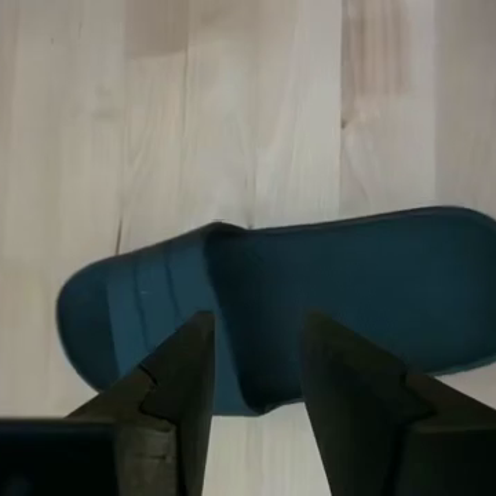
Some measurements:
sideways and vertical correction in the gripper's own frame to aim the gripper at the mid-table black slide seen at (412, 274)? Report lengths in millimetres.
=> Right 87 millimeters, down 25 millimeters
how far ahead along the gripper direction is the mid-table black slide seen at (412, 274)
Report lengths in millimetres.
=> 95 millimeters
